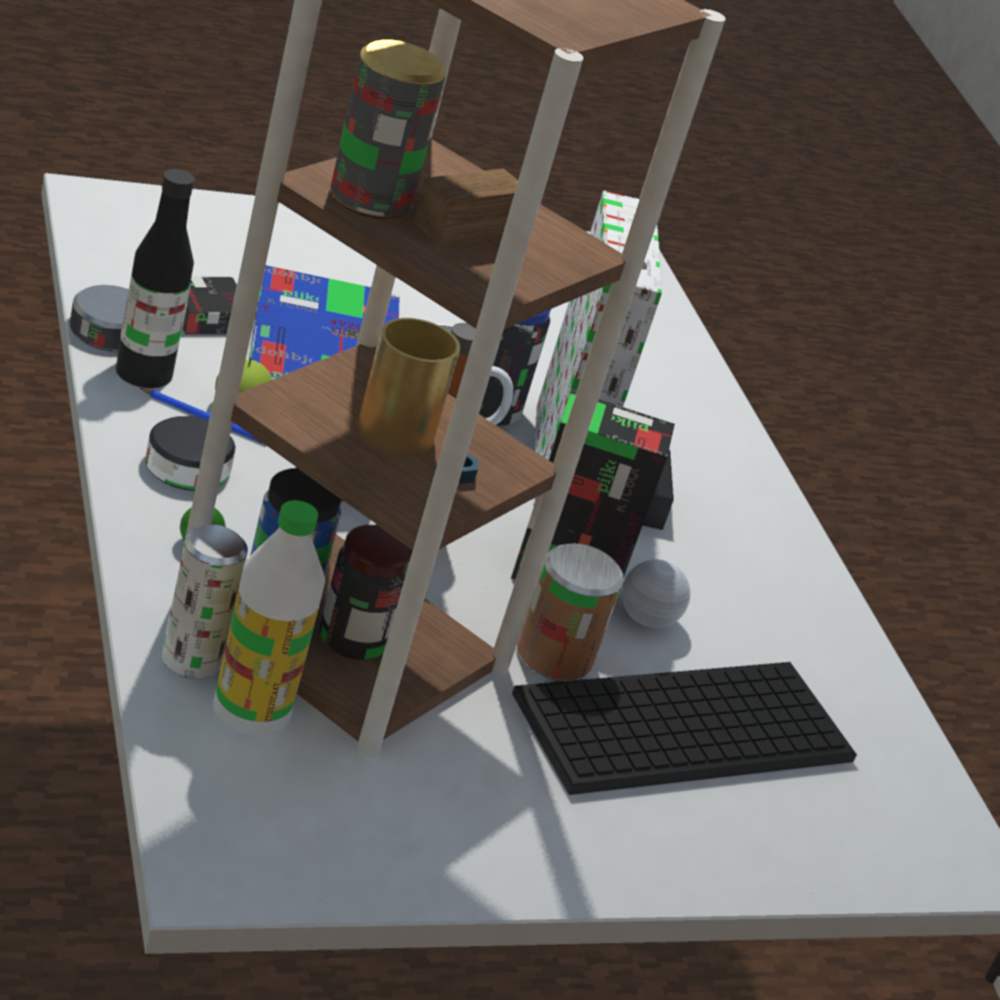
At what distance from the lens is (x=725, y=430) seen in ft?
7.548

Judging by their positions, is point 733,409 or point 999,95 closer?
point 733,409

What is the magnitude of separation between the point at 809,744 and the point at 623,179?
3313 mm

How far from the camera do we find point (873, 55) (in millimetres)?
6196

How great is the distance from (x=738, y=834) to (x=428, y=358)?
1.617ft

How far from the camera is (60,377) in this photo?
3687 millimetres

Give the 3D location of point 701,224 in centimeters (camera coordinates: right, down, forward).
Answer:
(49.2, -67.2, 490.4)

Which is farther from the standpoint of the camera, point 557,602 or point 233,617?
point 557,602

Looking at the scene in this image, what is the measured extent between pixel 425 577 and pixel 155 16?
3805mm

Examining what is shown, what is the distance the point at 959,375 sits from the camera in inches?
181.00

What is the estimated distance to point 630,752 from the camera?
5.821ft

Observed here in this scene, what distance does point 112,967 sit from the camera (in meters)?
2.625

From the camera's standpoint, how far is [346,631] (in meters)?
1.760

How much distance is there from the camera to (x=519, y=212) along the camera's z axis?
141.6 cm

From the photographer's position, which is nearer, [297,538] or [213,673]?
[297,538]

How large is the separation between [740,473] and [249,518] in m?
0.589

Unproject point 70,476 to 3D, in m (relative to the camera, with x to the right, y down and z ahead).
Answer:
(-0.738, -0.040, 3.453)
